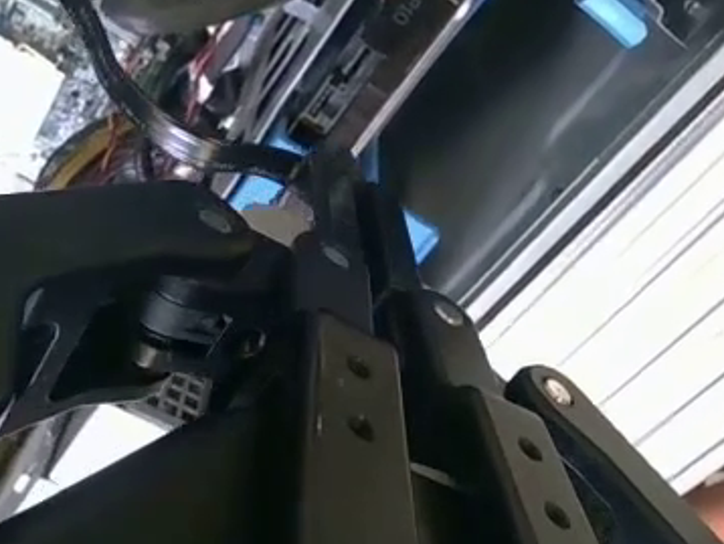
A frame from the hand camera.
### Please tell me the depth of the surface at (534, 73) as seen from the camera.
25.0 centimeters.

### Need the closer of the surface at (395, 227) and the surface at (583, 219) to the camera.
The surface at (395, 227).

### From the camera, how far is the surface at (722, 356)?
43.6 centimeters.

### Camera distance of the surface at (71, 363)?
10.1 centimeters.

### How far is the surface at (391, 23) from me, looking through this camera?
18.0 centimeters.

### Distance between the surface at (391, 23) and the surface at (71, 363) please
11.3 centimeters.

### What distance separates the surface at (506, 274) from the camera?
20.6 centimeters.

